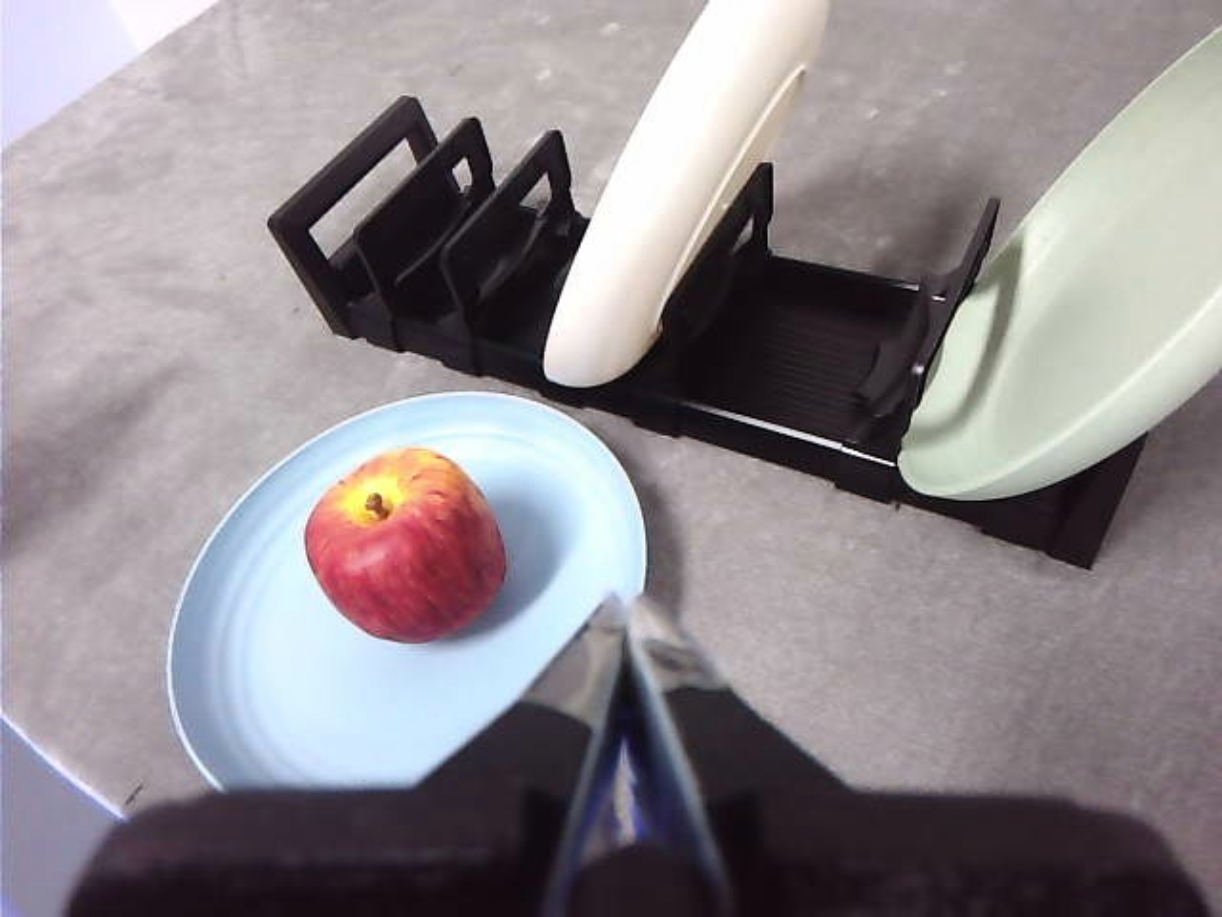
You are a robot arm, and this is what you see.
**Question:** If the right half of the photo were blacked out, could you still see the part of the blue plate at pixel column 270, row 690?
**Answer:** yes

**Question:** Which side of centre, right or left, is the only one the dark red apple is present in?
**Answer:** left

**Question:** Suppose a fan blew on the dark red apple from the side that faces away from the centre of the picture. Which way would it get pushed, right or left?
**Answer:** right

